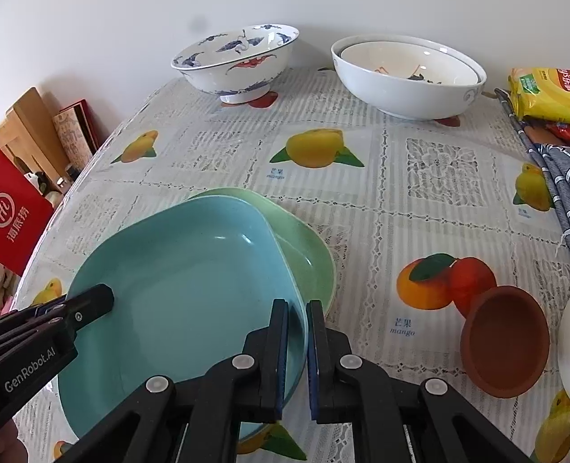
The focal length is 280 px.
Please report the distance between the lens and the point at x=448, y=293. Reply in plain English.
The estimated depth of the point at x=448, y=293 from the camera is 16.8 centimetres.
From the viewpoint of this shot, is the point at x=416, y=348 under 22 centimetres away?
yes
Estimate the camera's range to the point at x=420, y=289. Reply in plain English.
Looking through the camera, the point at x=420, y=289 is about 17.4 centimetres away.
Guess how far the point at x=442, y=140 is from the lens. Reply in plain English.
The point at x=442, y=140 appears at a camera distance of 25.4 centimetres.
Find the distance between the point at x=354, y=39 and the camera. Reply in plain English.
The picture puts the point at x=354, y=39 at a depth of 31.5 centimetres.
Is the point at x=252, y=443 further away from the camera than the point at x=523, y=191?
no
